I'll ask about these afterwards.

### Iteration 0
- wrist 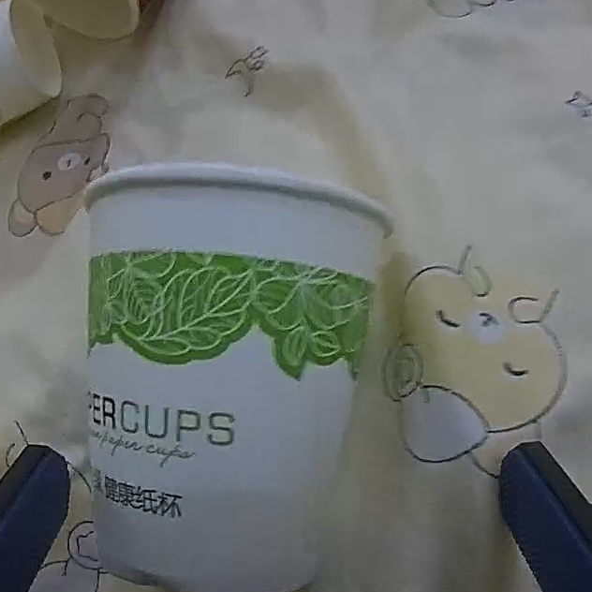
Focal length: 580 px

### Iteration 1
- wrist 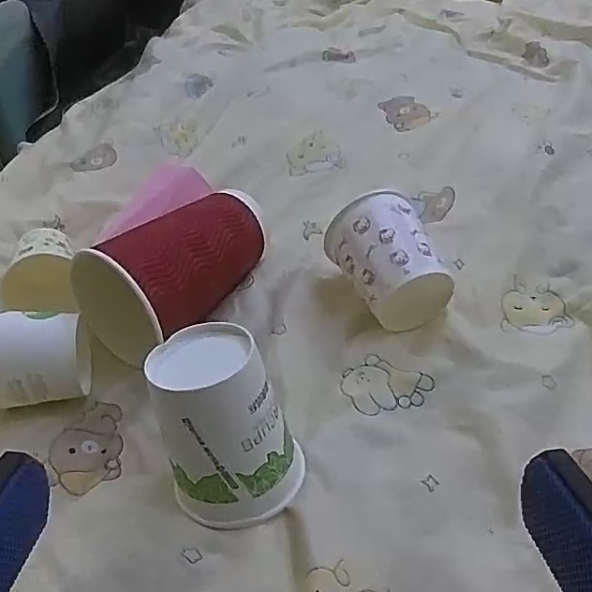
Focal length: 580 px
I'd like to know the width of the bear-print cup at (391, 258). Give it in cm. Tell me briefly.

The bear-print cup at (391, 258): about 5.5cm.

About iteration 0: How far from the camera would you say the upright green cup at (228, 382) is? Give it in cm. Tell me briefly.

Roughly 10.1cm.

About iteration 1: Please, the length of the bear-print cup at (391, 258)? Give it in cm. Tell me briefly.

Roughly 9.0cm.

